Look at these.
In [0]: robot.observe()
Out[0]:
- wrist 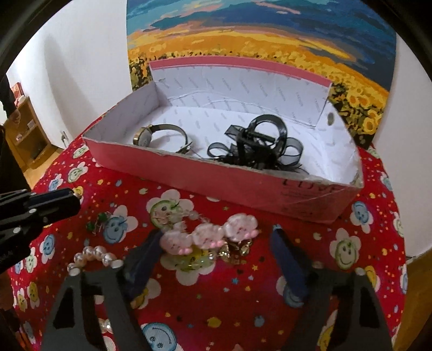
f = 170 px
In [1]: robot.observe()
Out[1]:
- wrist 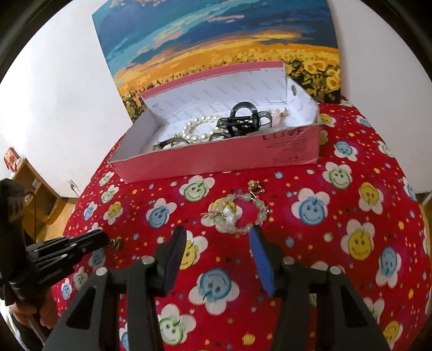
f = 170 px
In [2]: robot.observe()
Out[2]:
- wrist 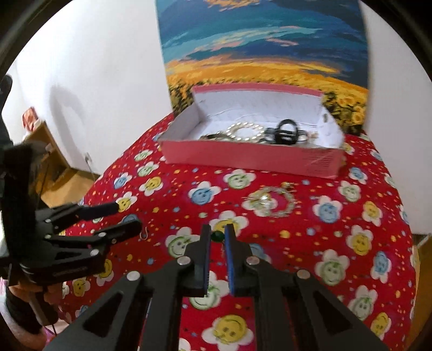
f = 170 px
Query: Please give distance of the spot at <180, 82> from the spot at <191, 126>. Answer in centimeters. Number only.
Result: 14.1
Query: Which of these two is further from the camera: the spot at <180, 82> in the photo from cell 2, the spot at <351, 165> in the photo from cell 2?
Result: spot at <180, 82> in the photo from cell 2
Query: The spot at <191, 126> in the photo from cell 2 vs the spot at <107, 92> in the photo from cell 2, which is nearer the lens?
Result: spot at <191, 126> in the photo from cell 2
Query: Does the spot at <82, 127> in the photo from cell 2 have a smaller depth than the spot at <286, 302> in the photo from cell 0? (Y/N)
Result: N
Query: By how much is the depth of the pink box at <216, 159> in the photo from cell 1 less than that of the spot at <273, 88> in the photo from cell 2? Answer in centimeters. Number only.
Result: 8.9
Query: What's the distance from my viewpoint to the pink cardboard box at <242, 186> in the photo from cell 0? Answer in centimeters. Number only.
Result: 11.1
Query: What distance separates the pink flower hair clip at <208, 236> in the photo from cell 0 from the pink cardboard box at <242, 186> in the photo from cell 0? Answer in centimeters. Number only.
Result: 4.1
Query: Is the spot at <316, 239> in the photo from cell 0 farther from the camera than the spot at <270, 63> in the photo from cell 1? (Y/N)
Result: N
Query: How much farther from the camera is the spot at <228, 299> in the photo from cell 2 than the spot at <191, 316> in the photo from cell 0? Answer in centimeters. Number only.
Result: 3.5
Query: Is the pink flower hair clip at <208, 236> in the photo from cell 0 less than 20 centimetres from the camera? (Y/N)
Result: Y
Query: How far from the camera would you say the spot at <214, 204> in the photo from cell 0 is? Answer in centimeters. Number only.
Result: 13.9
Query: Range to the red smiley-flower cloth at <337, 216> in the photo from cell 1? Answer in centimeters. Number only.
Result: 12.0
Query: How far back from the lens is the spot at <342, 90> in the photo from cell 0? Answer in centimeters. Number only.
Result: 16.0
